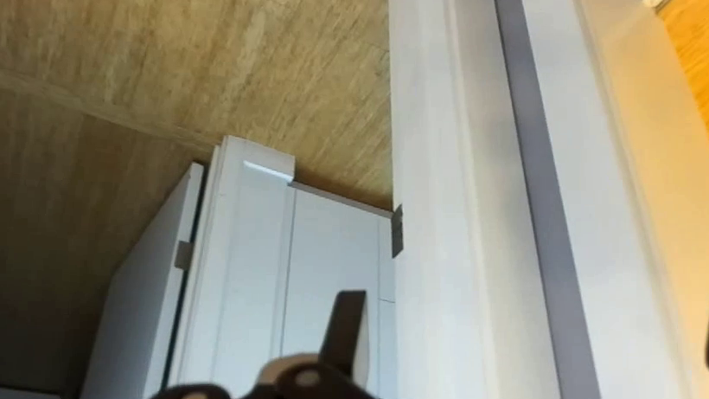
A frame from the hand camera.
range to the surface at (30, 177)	7.3ft
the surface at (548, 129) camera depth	1.9ft
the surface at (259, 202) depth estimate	6.4ft
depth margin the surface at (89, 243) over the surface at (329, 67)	2.6ft
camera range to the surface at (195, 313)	5.4ft
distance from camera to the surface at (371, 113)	6.2ft
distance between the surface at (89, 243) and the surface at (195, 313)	3.5ft
